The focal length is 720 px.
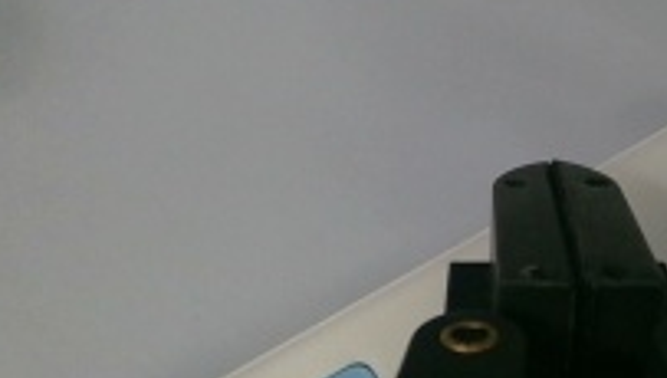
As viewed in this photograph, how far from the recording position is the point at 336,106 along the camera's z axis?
0.592 ft

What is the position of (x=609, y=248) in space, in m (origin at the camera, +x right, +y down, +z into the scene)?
(0.031, 0.007, 0.076)

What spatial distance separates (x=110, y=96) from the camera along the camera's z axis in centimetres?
20.5

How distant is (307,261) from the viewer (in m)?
0.167

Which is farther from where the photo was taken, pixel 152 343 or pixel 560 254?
pixel 152 343

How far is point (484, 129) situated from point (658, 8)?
0.053 meters

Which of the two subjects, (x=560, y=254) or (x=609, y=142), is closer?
(x=560, y=254)

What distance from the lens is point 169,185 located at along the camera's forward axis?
0.187 metres

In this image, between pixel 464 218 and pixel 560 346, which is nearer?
pixel 560 346

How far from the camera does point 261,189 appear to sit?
17.8cm

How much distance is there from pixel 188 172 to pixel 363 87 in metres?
0.048

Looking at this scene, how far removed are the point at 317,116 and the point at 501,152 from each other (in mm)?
47

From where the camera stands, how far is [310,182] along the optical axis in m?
0.174

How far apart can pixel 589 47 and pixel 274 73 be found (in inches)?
3.17

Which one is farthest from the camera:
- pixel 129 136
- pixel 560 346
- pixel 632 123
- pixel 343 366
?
pixel 129 136

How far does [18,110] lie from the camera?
0.697 ft

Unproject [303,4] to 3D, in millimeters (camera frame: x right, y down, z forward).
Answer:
(-7, -50, 196)

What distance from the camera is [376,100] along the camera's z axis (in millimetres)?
177

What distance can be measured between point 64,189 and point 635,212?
143 mm

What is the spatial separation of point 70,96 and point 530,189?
153mm

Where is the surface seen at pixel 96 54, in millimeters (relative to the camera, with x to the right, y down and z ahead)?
(-63, -37, 212)

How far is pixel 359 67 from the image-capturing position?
183mm

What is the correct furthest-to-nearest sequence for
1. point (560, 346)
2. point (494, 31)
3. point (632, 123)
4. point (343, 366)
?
point (494, 31), point (632, 123), point (343, 366), point (560, 346)
